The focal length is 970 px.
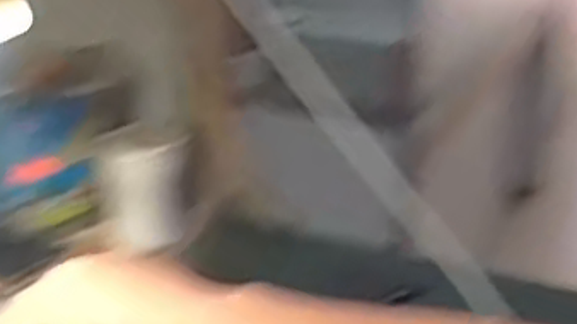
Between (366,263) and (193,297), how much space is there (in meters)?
0.286

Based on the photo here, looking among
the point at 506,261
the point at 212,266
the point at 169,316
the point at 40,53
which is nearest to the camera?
the point at 169,316

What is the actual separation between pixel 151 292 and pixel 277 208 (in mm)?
265

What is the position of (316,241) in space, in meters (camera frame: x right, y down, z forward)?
(0.022, 0.061, 0.751)

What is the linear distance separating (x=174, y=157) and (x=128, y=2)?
11.9cm

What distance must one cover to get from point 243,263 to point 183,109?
144 millimetres

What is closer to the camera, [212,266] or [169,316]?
[169,316]

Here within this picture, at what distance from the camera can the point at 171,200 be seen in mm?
721

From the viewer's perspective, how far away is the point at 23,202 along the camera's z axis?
0.696m

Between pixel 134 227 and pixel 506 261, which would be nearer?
pixel 134 227

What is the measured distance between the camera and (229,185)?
74.2 centimetres

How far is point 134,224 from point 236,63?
6.02 inches

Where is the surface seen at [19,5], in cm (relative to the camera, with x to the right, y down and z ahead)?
(-13.2, -7.7, 47.8)

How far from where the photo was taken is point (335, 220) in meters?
0.728

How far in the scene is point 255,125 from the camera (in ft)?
2.252

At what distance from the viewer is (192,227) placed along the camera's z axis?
0.777 meters

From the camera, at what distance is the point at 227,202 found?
0.754 m

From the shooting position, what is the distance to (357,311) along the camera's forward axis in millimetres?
455

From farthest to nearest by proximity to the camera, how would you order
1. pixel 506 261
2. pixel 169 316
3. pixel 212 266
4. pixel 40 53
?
pixel 506 261, pixel 212 266, pixel 40 53, pixel 169 316

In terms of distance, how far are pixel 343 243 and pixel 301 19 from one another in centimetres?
84.6

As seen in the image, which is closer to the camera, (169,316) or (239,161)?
(169,316)

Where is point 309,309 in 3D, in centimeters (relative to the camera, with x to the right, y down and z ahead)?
(1.0, 6.9, 45.9)

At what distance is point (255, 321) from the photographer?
46.3cm
